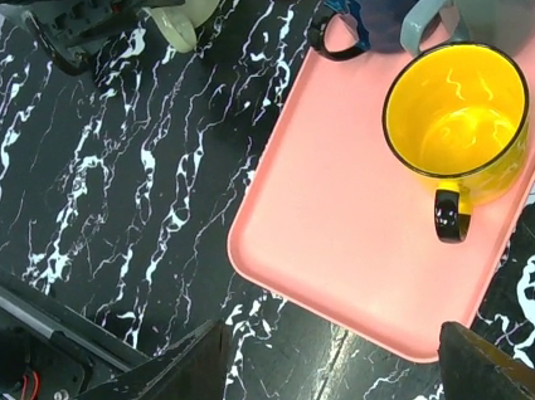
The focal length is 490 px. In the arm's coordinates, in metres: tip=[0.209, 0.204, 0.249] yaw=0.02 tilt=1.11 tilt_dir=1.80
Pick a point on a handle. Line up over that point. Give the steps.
Handle: pixel (452, 224)
Going straight down, the gripper lands at: (459, 351)
Offset right in the image ~ 0.012 m
Offset up in the image ~ 0.074 m
Image right, in the arm's axes = (cos(yaw), sin(yaw)) = (cos(0.02), sin(0.02)) = (1.000, 0.020)
Image up, in the arm's axes = (-sin(yaw), cos(yaw)) = (-0.020, 1.000)
Move = offset right * image right + offset up * image up = 0.012 * (1.000, 0.020) + 0.074 * (-0.020, 1.000) = (0.011, 0.074) m
Target = tip + move = (0.209, 0.204) + (0.011, 0.074) = (0.220, 0.278) m
Length of the move = sqrt(0.011**2 + 0.074**2) = 0.075 m
Already lined up (within 0.02 m)? 0.075 >= 0.02, so no
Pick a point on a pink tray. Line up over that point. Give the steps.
Pink tray: pixel (331, 232)
Going straight down, the gripper lands at: (459, 351)
Offset right in the image ~ -0.098 m
Offset up in the image ~ 0.100 m
Image right, in the arm's axes = (cos(yaw), sin(yaw)) = (cos(0.02), sin(0.02)) = (1.000, 0.020)
Image up, in the arm's axes = (-sin(yaw), cos(yaw)) = (-0.020, 1.000)
Move = offset right * image right + offset up * image up = -0.098 * (1.000, 0.020) + 0.100 * (-0.020, 1.000) = (-0.100, 0.098) m
Target = tip + move = (0.209, 0.204) + (-0.100, 0.098) = (0.109, 0.302) m
Length of the move = sqrt((-0.100)**2 + 0.098**2) = 0.140 m
Already lined up (within 0.02 m)? 0.140 >= 0.02, so no
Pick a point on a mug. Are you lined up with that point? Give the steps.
Mug: pixel (455, 118)
Going straight down, the gripper lands at: (459, 351)
Offset right in the image ~ 0.009 m
Offset up in the image ~ 0.175 m
Image right, in the arm's axes = (cos(yaw), sin(yaw)) = (cos(0.02), sin(0.02)) = (1.000, 0.020)
Image up, in the arm's axes = (-sin(yaw), cos(yaw)) = (-0.020, 1.000)
Move = offset right * image right + offset up * image up = 0.009 * (1.000, 0.020) + 0.175 * (-0.020, 1.000) = (0.005, 0.175) m
Target = tip + move = (0.209, 0.204) + (0.005, 0.175) = (0.214, 0.379) m
Length of the move = sqrt(0.005**2 + 0.175**2) = 0.175 m
Lined up (within 0.02 m)? 0.175 >= 0.02, so no
